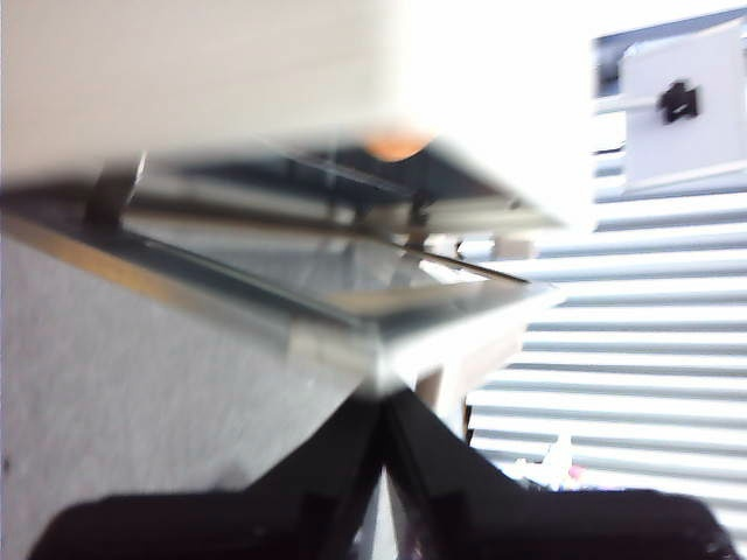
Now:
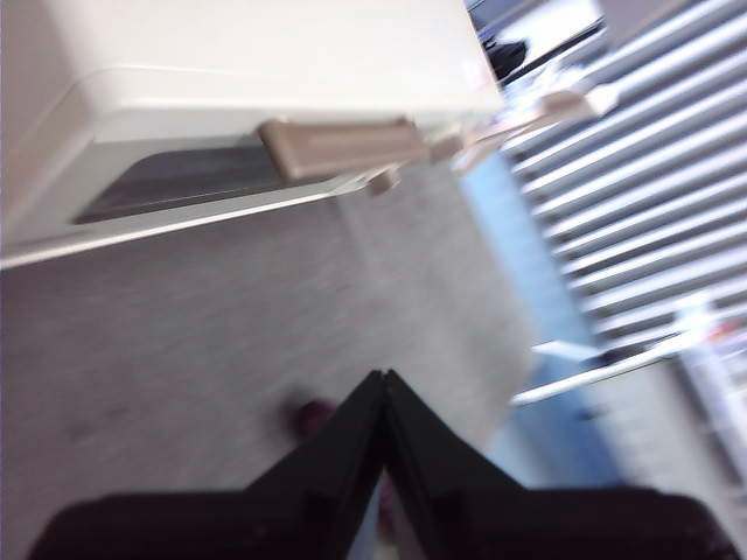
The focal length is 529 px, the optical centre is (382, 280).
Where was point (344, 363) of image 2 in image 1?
[296, 443]
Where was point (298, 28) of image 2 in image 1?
[531, 87]
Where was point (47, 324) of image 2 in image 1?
out of view
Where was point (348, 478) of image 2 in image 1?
on the gripper
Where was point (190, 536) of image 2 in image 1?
on the gripper
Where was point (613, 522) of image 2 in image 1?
on the gripper
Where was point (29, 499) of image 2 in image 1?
out of view
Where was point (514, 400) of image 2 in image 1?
hidden
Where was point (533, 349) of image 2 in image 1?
hidden
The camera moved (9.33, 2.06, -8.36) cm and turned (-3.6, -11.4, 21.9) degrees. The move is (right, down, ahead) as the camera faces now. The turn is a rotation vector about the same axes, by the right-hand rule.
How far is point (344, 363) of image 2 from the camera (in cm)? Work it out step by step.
Same point in image 1: (296, 443)
Lens distortion: small
Corrected for the turn = (296, 443) rotated by (3.6, 11.4, -21.9) degrees = (459, 408)
Shift in x = 459 − 344 = 115 px
Pixels from centre = 459 − 382 = 77 px
Depth = (focal length × move right − pixels from centre × move ahead) / shift = (529 × 9.33 − 77 × (-8.36)) / 115 = (4935.57 − (-643.72)) / 115 = 5579.29 / 115 = 48.5 cm
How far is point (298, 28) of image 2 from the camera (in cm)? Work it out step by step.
Same point in image 1: (531, 87)
Lens distortion: small
Corrected for the turn = (531, 87) rotated by (3.6, 11.4, -21.9) degrees = (556, -32)
Shift in x = 556 − 298 = 258 px
Pixels from centre = 556 − 382 = 174 px
Depth = (focal length × move right − pixels from centre × move ahead) / shift = (529 × 9.33 − 174 × (-8.36)) / 258 = (4935.57 − (-1454.64)) / 258 = 6390.21 / 258 = 24.8 cm
